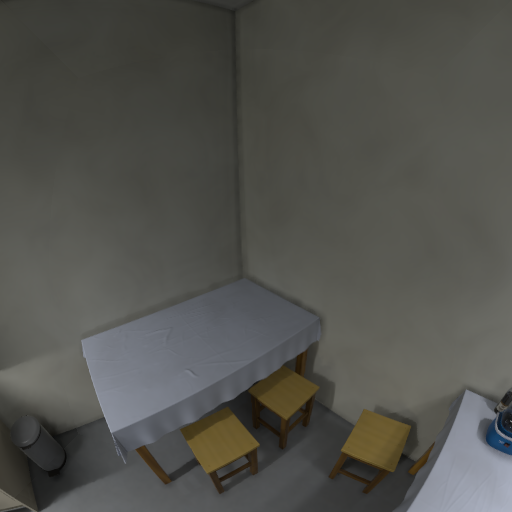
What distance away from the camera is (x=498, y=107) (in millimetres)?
522

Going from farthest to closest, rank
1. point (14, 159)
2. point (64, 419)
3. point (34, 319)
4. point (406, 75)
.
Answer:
point (64, 419) > point (34, 319) > point (14, 159) > point (406, 75)

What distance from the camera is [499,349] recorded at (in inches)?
27.69

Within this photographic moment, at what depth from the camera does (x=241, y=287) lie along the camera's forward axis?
181.5cm

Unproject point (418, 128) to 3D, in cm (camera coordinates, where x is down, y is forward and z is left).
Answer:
(-49.1, 79.6, -62.5)

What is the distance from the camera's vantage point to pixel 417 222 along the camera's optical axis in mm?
920

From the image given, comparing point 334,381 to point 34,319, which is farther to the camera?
point 334,381

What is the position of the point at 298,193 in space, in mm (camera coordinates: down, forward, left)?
(-335, 1372, -228)

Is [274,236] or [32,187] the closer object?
[32,187]

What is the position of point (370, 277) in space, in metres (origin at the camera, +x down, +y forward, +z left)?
(0.102, 1.164, -0.542)

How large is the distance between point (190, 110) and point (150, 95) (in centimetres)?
26.4

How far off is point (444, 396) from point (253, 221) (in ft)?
5.060

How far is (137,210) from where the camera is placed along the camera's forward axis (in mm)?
1339

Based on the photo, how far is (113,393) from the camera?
92.3 centimetres

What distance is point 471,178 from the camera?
0.696 meters

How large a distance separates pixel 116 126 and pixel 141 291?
3.147 feet

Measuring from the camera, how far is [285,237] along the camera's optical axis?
5.056 ft

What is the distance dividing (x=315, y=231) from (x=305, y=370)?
1.010 m

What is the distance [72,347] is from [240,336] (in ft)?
3.378

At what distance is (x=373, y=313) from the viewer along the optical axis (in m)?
1.195

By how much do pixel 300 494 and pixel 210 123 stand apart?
2263 millimetres

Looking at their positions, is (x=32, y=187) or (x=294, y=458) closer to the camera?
(x=32, y=187)

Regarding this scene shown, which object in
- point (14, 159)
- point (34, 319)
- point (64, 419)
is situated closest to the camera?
point (14, 159)
